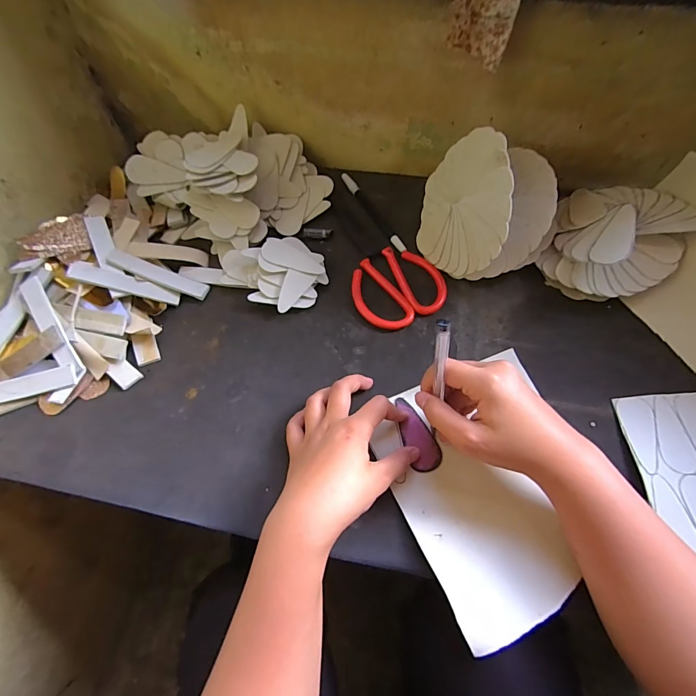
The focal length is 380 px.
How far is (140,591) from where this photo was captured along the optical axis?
69.7cm

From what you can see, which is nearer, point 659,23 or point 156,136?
point 659,23

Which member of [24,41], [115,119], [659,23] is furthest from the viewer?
[115,119]

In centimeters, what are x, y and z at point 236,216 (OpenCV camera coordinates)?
(-12.7, -15.0, 42.9)

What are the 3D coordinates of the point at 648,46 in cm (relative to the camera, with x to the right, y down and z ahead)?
(27.1, -27.2, 33.8)

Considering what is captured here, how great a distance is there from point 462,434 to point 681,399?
243mm

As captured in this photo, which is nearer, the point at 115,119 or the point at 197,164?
the point at 197,164

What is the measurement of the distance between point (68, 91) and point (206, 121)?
0.492 ft

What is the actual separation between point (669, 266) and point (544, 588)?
0.335m

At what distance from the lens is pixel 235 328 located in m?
0.403

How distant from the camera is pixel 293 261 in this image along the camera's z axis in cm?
41.0

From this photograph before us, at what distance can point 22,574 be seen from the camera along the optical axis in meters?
0.468

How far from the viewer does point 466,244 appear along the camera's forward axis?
1.254 feet

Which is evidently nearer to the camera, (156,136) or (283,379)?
(283,379)

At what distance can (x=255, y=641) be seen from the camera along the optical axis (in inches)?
9.35

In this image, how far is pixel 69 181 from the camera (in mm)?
452

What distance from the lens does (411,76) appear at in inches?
15.57

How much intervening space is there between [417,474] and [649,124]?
0.431 meters

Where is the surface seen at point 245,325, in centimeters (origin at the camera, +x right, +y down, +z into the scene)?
(-11.1, -2.4, 40.4)

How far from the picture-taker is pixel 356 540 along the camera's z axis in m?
0.313

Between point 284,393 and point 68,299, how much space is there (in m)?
0.251

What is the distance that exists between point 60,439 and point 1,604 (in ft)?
0.938

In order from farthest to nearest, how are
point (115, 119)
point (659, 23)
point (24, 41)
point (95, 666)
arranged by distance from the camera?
1. point (95, 666)
2. point (115, 119)
3. point (24, 41)
4. point (659, 23)
